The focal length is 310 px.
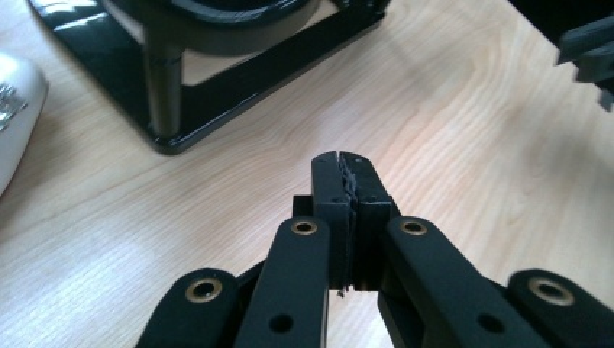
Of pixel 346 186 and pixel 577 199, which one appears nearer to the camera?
pixel 346 186

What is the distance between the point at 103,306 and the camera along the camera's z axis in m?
0.151

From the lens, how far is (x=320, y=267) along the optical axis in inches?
2.41

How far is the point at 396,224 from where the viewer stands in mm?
77

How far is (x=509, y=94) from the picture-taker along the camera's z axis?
366mm

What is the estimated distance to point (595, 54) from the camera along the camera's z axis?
0.697ft

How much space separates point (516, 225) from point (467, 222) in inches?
2.30

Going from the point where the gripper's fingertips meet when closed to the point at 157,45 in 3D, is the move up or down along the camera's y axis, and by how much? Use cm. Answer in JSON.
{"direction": "up", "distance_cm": 5.7}

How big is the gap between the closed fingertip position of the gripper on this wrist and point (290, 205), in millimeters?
99

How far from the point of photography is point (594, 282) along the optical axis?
0.932 ft

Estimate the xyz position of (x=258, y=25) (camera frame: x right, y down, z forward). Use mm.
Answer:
(-19, -59, 125)

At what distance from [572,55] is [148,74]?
304mm

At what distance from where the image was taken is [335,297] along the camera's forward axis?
0.633 feet

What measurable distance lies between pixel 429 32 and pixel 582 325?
1.228 ft

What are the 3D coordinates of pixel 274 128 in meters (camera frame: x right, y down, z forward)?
(-0.023, -0.033, 0.228)

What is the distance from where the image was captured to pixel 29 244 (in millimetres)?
150

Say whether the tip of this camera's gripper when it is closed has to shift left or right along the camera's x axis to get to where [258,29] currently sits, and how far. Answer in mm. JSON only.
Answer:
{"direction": "left", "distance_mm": 30}

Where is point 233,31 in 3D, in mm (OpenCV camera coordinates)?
(-28, -55, 120)

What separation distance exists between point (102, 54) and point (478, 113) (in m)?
0.337

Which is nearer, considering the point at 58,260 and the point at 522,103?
the point at 58,260

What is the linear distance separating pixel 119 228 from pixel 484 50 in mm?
433

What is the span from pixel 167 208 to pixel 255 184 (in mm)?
55

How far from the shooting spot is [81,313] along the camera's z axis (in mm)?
146

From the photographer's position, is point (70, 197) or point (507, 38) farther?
point (507, 38)

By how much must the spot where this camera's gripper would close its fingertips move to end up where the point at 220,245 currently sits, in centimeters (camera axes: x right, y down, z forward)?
(-6.0, 3.5, 6.9)

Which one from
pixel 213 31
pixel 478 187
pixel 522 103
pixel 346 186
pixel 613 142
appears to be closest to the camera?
pixel 346 186

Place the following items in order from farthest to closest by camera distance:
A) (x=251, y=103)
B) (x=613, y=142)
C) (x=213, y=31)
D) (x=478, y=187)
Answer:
1. (x=613, y=142)
2. (x=478, y=187)
3. (x=251, y=103)
4. (x=213, y=31)
